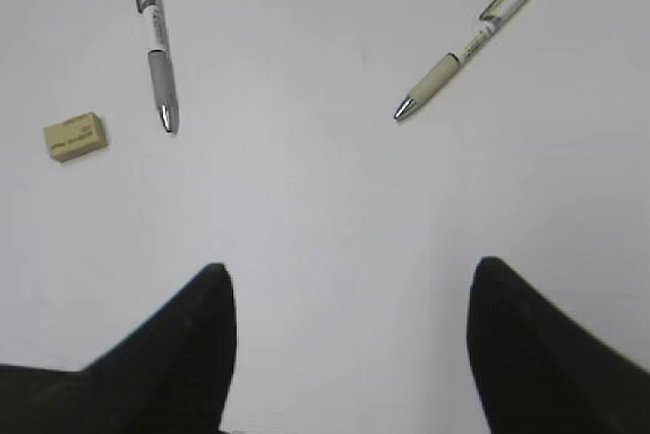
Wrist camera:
### How far apart are the fingertips and the eraser located at (76, 135)? Use centimetres. No need to be exact.
around 29 centimetres

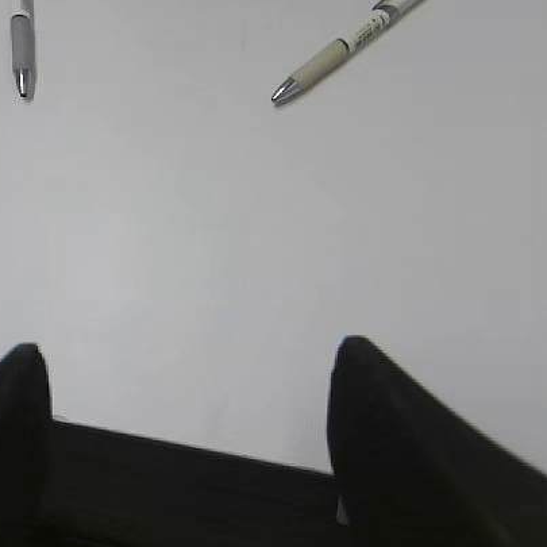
### How far apart are the fingertips and the grey-grip pen located at (18, 19)? Use centimetres. No need to be exact.
around 34 centimetres

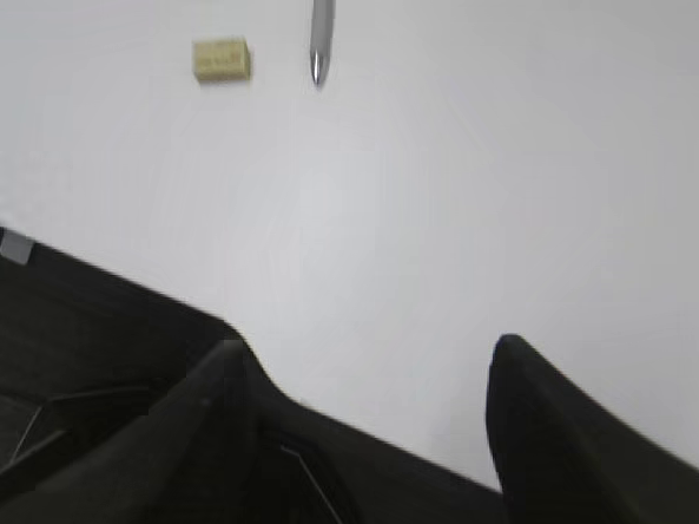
### How far apart are the fingertips and the grey-and-white pen located at (321, 35)? Use centimetres. No need to be exact.
around 29 centimetres

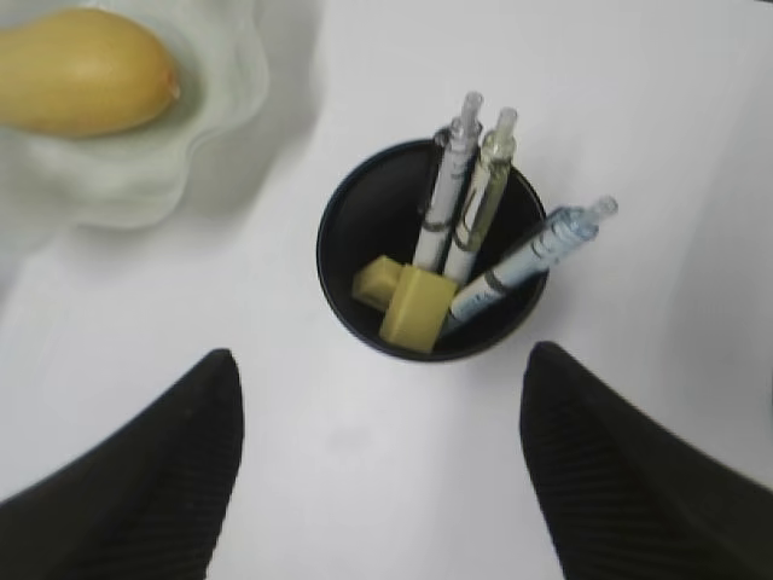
### How far apart are the fingertips and the holder located at (362, 218)? Use centimetres. No need to be exact.
around 13 centimetres

